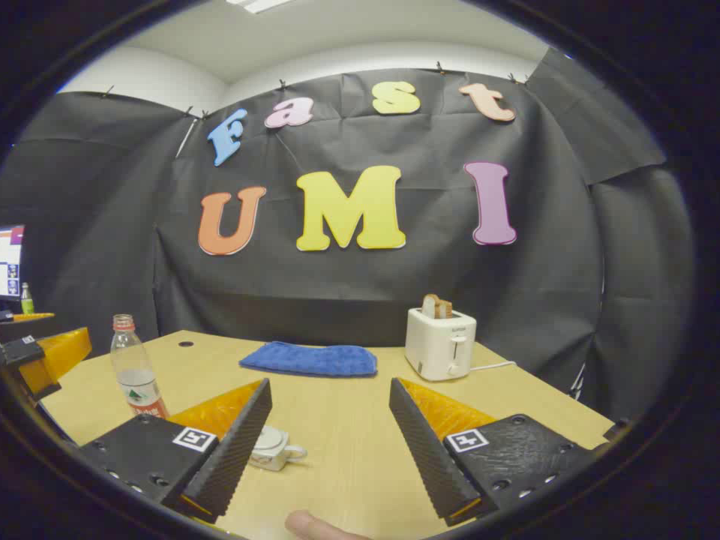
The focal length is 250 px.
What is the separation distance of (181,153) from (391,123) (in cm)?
114.7

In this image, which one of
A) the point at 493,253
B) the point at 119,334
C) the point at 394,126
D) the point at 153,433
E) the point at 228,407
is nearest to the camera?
the point at 153,433

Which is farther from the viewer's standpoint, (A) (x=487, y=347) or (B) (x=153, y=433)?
(A) (x=487, y=347)

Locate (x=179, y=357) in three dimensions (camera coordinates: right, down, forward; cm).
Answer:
(-57.3, 30.8, 58.9)

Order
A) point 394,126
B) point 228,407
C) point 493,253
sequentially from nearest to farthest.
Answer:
1. point 228,407
2. point 493,253
3. point 394,126

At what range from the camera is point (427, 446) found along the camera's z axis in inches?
2.68

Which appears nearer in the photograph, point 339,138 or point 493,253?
point 493,253

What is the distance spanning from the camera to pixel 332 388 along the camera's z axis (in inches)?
19.65

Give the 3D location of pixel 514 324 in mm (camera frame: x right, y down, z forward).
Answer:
(518, 183, 683)

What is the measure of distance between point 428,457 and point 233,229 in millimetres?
1042

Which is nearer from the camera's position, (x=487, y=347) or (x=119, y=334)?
(x=119, y=334)

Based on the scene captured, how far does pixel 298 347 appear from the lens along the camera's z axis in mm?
753

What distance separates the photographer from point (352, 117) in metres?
0.859

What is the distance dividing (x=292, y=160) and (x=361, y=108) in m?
0.405

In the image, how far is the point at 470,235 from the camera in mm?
712

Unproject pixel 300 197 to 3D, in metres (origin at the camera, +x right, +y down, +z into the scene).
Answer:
(-0.212, -0.311, 0.867)

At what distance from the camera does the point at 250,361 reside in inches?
23.66

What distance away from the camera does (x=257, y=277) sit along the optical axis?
0.860m

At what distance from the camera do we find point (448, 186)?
73.7 cm

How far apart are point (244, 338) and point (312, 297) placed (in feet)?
1.236

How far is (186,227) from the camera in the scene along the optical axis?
0.941 meters

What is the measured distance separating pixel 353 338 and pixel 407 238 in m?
0.415

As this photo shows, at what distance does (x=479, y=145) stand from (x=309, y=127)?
683 mm
